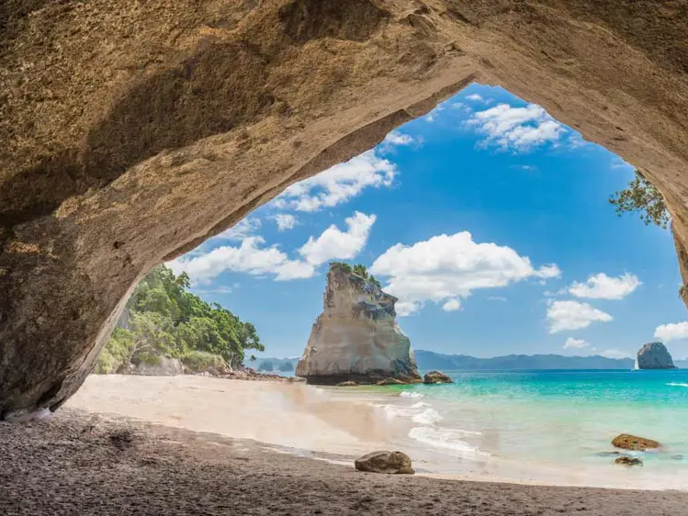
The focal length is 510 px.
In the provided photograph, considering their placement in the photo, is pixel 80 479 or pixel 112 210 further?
pixel 112 210

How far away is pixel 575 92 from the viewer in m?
4.80

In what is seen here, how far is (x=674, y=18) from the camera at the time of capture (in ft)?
9.34

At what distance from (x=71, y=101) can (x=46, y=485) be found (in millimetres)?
3214

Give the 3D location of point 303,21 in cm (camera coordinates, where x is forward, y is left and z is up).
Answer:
(479, 36, 220)

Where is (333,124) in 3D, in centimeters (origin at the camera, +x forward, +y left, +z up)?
(649, 11, 169)

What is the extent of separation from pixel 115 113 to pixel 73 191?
39.2 inches

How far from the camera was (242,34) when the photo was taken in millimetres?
4777

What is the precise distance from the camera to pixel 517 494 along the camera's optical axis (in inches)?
182

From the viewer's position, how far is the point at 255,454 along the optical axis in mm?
7668

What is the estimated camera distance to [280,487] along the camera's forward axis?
4626mm

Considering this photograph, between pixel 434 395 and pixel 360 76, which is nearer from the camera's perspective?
pixel 360 76

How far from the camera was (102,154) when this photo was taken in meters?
5.34

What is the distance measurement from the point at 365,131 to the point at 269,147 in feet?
7.18

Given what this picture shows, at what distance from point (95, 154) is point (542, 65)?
174 inches

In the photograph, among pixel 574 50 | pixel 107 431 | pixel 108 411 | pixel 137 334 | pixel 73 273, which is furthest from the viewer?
pixel 137 334

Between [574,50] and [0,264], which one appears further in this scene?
[0,264]

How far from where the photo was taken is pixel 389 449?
10.8 meters

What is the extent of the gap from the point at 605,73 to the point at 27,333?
7.07 metres

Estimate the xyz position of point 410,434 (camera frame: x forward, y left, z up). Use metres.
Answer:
(14.39, -1.91, -5.05)

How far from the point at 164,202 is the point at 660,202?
957 centimetres

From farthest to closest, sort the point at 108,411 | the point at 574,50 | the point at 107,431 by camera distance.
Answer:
the point at 108,411, the point at 107,431, the point at 574,50

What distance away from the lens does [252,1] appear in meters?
4.39
